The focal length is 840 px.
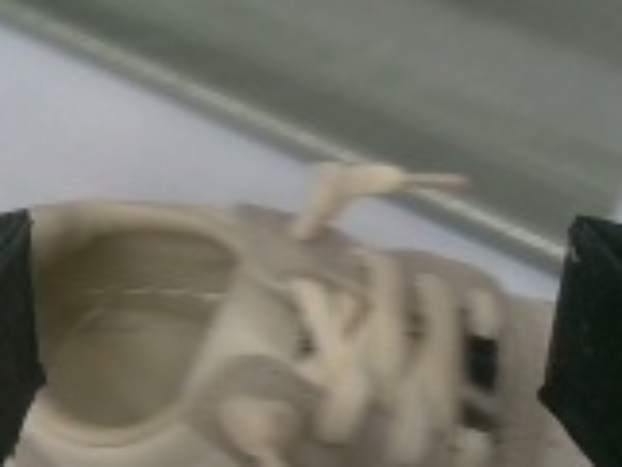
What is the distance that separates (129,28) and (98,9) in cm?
1.5

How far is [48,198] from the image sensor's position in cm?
24.0

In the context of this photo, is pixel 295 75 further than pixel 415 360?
Yes

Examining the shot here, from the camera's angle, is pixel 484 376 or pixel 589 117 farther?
pixel 589 117

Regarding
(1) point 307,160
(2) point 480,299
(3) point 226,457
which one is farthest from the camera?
(1) point 307,160

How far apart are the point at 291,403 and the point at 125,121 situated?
136 millimetres

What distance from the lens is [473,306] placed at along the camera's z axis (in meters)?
0.167

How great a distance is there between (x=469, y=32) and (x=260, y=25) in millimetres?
66

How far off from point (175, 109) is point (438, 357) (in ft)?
0.435

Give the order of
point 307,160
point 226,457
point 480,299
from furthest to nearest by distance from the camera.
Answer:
point 307,160, point 480,299, point 226,457

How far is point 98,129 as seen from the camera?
0.828 feet

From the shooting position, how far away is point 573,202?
0.781 ft

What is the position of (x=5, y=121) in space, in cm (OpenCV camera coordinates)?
(-9.6, -3.5, 25.4)

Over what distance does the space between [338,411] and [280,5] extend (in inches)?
6.61

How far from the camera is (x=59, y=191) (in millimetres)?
242

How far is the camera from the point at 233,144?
250 mm

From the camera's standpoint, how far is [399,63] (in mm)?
264

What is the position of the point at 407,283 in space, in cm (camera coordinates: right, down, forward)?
(1.8, 1.0, 16.3)

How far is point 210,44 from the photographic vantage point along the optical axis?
0.876 ft

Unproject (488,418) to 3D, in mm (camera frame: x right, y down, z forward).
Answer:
(32, 34, 159)

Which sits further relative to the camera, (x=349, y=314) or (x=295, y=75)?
(x=295, y=75)

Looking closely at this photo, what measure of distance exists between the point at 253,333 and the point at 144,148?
0.372 feet

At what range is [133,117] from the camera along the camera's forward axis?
255mm
